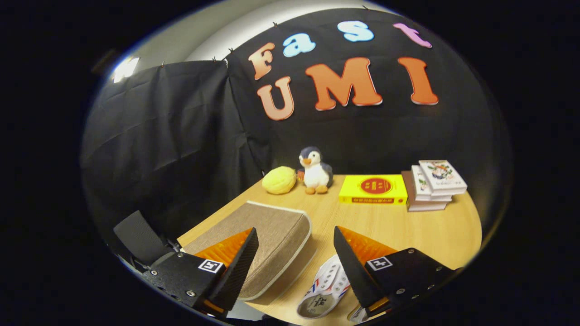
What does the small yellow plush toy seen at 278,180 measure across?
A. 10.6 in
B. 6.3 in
B

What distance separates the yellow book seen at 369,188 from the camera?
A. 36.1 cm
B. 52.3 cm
B

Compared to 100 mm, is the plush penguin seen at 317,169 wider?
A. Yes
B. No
A

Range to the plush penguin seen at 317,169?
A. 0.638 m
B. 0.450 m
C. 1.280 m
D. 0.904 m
A

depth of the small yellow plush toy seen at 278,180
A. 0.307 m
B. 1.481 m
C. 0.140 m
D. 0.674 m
D

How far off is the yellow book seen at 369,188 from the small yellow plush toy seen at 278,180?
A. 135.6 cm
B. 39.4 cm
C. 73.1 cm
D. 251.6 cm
B

